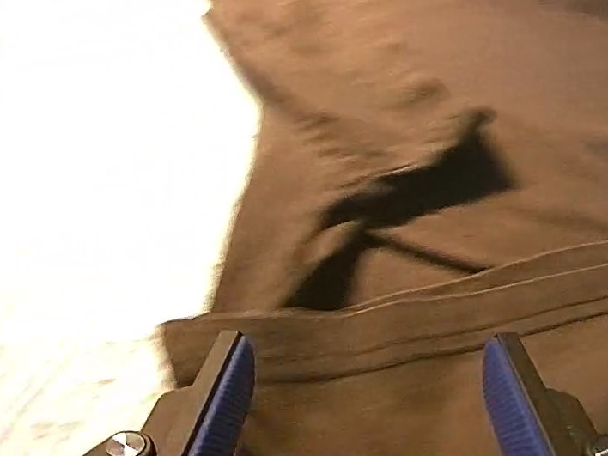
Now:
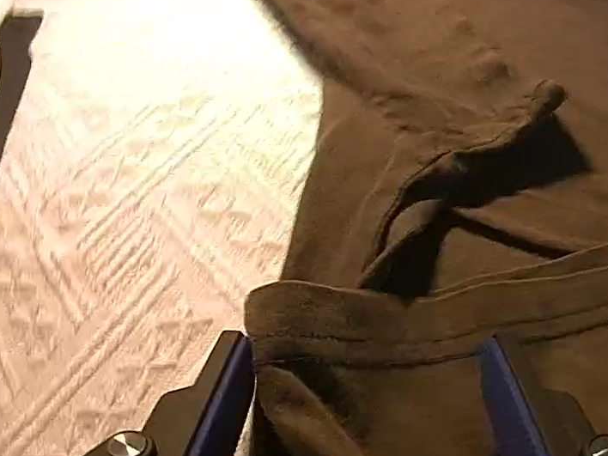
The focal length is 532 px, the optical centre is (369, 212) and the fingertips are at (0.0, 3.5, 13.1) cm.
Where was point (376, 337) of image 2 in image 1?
[294, 352]
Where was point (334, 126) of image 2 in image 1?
[266, 149]
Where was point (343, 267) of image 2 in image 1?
[263, 288]
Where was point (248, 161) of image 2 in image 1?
[192, 184]
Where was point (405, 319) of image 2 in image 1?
[321, 335]
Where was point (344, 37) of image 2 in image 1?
[280, 60]
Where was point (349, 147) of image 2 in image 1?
[277, 170]
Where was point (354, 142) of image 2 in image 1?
[282, 165]
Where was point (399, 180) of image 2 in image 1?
[320, 204]
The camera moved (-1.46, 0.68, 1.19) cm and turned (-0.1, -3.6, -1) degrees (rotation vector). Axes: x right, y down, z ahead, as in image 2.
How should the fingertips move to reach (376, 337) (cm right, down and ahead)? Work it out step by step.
Match in image 1: (294, 352)
Lens distortion: small
Corrected for the turn = (294, 352) rotated by (0.1, 3.6, 1) degrees = (325, 349)
Parallax in x = 325 - 376 = -51 px
Pixels from centre = 325 - 369 = -44 px
Depth = (focal length * move right - pixels from centre * move ahead) / parallax = (532 * (-1.46) - (-44) * 1.19) / (-51) = (-776.72 - (-52.36)) / (-51) = -724.36 / (-51) = 14.2 cm
Right of the camera = (x - centre x) * depth / focal length = (376 - 369) * 14.2 / 532 = 0.2 cm
Down from the camera = (y - centre y) * depth / focal length = (337 - 212) * 14.2 / 532 = 3.3 cm
From the fingertips = (right, down, depth) - fingertips = (0.2, 3.3, 14.2) - (0.0, 3.5, 13.1) = (0.2, -0.2, 1.1) cm
Is that point where the fingertips would close? maybe
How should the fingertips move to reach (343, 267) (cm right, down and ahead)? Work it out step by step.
Match in image 1: (263, 288)
Lens distortion: small
Corrected for the turn = (263, 288) rotated by (0.1, 3.6, 1) degrees = (296, 285)
Parallax in x = 296 - 343 = -47 px
Pixels from centre = 296 - 369 = -73 px
Depth = (focal length * move right - pixels from centre * move ahead) / parallax = (532 * (-1.46) - (-73) * 1.19) / (-47) = (-776.72 - (-86.87)) / (-47) = -689.85 / (-47) = 14.7 cm
Right of the camera = (x - centre x) * depth / focal length = (343 - 369) * 14.7 / 532 = -0.7 cm
Down from the camera = (y - centre y) * depth / focal length = (267 - 212) * 14.7 / 532 = 1.5 cm
From the fingertips = (right, down, depth) - fingertips = (-0.7, 1.5, 14.7) - (0.0, 3.5, 13.1) = (-0.7, -2.0, 1.6) cm
Is that point where the fingertips would close? no
